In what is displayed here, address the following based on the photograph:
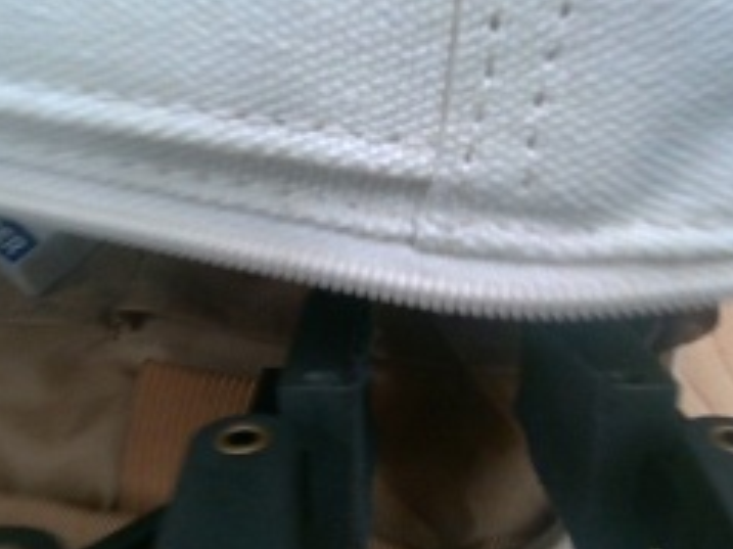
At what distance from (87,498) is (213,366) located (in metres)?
0.026

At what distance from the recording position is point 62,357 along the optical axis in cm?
10.8

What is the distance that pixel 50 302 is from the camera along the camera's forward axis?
116mm

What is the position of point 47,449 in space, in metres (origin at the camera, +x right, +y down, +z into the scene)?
(-0.046, 0.025, 0.098)

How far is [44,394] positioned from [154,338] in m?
0.018

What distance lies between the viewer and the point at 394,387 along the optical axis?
0.112m

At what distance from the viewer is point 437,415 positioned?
109 millimetres

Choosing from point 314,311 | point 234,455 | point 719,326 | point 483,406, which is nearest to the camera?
point 234,455

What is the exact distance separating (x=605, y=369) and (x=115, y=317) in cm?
8.1

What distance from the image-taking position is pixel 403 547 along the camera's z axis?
94 mm

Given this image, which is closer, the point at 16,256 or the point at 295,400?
the point at 295,400

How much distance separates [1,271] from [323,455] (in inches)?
3.10

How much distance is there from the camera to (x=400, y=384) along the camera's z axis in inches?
4.45

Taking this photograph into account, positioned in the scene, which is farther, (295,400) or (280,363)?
(280,363)

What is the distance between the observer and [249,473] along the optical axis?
0.063 metres

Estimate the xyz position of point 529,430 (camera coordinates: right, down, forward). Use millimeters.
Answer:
(23, 22, 92)

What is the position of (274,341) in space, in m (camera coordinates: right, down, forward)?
(-0.015, 0.011, 0.112)

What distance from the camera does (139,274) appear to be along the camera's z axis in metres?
0.121

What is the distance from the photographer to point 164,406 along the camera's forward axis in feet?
0.334

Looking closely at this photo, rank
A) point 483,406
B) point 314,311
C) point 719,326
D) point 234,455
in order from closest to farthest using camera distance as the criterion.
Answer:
point 234,455 → point 314,311 → point 483,406 → point 719,326

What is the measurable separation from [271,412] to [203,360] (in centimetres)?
3.5

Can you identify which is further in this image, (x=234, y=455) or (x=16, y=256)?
(x=16, y=256)
